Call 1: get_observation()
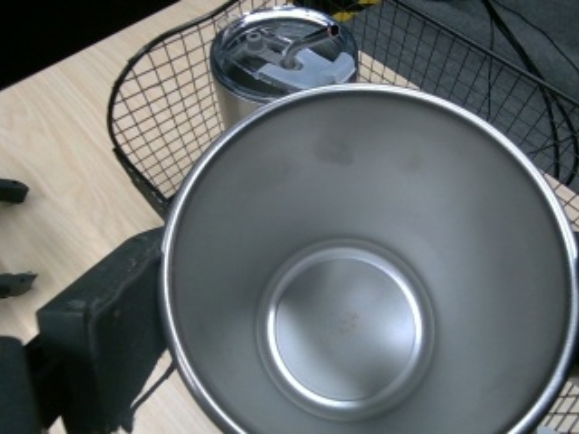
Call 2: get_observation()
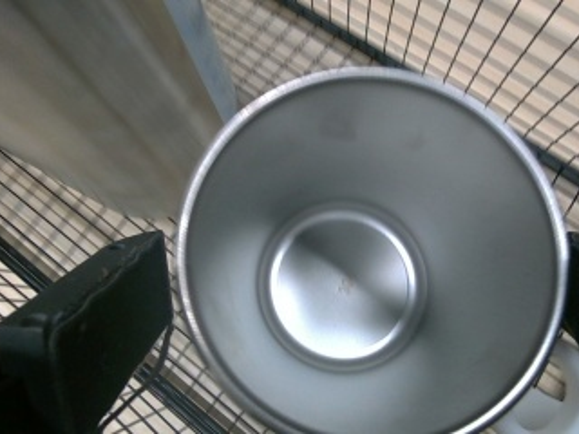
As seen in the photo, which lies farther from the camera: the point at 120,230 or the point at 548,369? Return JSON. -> {"answer": "point at 120,230"}
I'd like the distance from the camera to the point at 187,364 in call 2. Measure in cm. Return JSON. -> {"answer_cm": 19.1}
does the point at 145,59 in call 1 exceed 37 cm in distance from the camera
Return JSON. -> {"answer": true}
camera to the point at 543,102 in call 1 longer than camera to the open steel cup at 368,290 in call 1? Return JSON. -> {"answer": true}
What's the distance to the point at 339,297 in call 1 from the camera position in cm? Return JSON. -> {"answer_cm": 11.7}
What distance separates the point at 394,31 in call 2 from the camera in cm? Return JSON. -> {"answer_cm": 22.0}
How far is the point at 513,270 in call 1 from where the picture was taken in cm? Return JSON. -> {"answer_cm": 8.6}
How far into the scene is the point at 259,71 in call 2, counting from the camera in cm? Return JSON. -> {"answer_cm": 22.6}
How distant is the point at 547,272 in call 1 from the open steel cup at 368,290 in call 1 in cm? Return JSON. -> {"answer_cm": 5.1}
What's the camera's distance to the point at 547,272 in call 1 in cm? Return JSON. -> {"answer_cm": 7.8}
